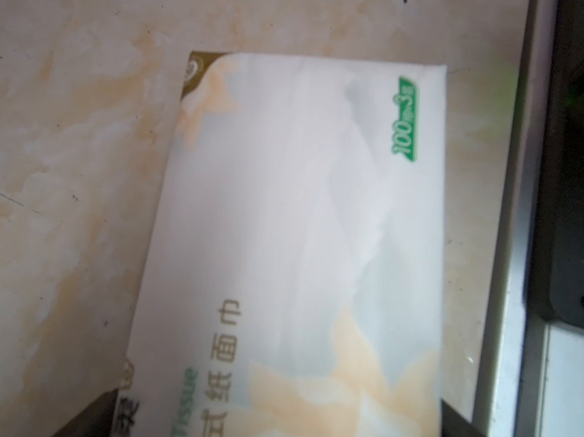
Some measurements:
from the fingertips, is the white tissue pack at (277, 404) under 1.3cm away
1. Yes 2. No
2
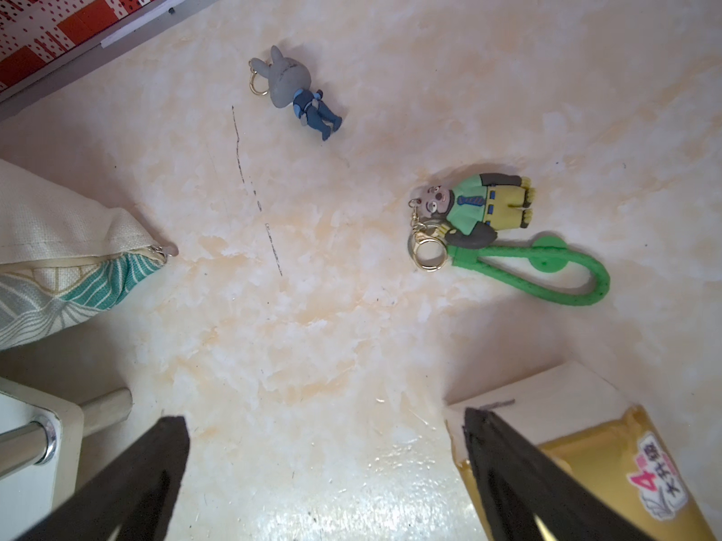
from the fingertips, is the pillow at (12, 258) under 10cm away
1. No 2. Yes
1
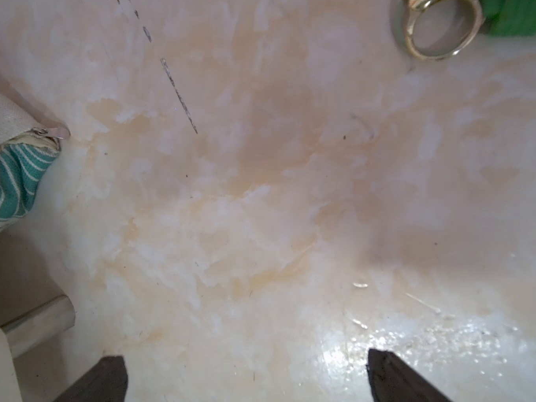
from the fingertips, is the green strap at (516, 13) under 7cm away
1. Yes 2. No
2
